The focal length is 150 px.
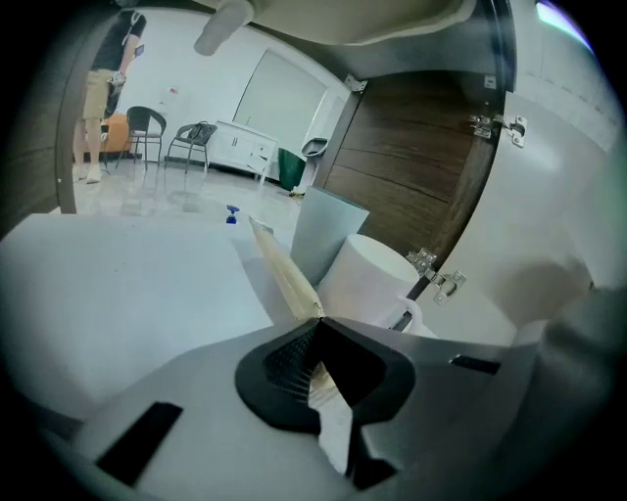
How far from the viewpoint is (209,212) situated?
0.750m

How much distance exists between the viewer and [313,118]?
265.7 centimetres

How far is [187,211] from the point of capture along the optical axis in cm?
66.9

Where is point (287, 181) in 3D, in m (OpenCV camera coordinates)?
(-0.520, -1.200, 2.533)

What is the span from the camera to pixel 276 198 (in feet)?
5.617

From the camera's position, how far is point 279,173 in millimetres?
2548

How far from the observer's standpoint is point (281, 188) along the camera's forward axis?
261.1 cm

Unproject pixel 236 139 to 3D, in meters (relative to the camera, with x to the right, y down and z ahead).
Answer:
(-1.162, -1.581, 1.725)

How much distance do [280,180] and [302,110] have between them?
1.658 meters

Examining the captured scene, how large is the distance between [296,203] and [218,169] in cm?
164.7

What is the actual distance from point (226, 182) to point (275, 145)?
1.129m

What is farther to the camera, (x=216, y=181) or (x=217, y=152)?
(x=217, y=152)

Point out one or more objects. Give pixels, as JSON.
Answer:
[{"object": "board", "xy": [282, 269]}, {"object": "cup", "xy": [328, 236]}]

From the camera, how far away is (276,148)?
265.1 cm

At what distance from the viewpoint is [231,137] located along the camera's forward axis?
1.669m

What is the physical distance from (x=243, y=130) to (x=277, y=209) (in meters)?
1.606
